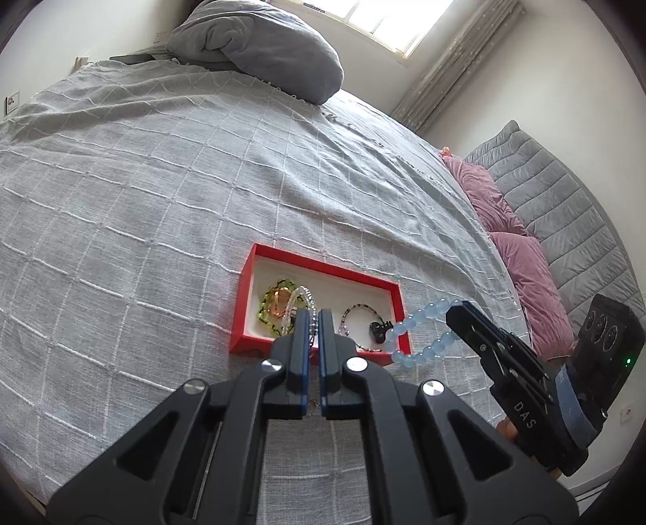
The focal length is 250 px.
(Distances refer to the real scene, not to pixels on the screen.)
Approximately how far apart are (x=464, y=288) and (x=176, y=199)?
598mm

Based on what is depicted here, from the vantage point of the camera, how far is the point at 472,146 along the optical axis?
175.9 cm

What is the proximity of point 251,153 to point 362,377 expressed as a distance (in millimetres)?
406

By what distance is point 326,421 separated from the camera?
0.210m

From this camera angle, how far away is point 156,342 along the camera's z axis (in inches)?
7.08

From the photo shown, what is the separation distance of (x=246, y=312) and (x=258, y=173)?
0.265 m

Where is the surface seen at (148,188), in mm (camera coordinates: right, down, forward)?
(-209, -84, 260)

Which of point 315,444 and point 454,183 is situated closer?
point 315,444

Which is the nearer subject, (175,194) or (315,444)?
(315,444)

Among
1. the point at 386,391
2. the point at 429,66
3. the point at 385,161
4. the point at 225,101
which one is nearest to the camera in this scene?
the point at 386,391

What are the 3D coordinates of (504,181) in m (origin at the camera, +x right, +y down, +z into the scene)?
(1.261, -0.480, 1.220)

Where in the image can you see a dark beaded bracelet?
(359, 323)

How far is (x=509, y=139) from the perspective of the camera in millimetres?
1242

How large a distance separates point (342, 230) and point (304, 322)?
297mm

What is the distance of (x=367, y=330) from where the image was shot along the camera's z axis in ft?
0.824

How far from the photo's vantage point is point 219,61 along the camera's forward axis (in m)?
0.544

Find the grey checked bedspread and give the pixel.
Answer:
[162, 194]

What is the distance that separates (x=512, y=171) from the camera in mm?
1185

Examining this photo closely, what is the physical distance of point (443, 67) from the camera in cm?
164.7
